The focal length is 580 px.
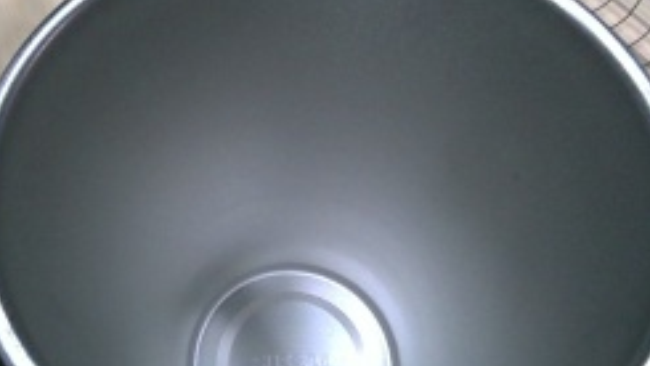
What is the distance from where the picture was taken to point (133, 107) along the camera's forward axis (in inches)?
3.25

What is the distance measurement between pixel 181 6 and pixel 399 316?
0.073 metres

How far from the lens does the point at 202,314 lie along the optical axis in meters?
0.123

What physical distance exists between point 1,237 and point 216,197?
0.180ft

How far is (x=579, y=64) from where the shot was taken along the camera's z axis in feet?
0.233

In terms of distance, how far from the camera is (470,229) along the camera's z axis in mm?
95

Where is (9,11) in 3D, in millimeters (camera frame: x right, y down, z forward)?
(-178, -97, 304)

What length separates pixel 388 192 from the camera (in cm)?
10.8

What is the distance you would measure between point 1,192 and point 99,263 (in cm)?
2.6

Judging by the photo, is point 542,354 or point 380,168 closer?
point 542,354

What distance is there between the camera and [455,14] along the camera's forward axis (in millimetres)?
80

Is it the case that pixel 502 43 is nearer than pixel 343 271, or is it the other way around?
pixel 502 43

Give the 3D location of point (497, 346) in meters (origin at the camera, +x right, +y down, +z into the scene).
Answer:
(0.024, 0.023, 0.085)

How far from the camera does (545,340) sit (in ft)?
0.244

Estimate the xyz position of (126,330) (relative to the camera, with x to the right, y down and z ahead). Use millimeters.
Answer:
(-31, 23, 87)

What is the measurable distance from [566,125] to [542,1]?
0.60 inches

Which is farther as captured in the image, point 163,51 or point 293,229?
point 293,229

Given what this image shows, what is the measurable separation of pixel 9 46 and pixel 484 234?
11.43 inches

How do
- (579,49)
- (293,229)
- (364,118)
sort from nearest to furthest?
(579,49)
(364,118)
(293,229)

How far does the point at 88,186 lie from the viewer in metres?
0.078

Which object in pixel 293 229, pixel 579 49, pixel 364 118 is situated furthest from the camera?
pixel 293 229

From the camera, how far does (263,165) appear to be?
110mm
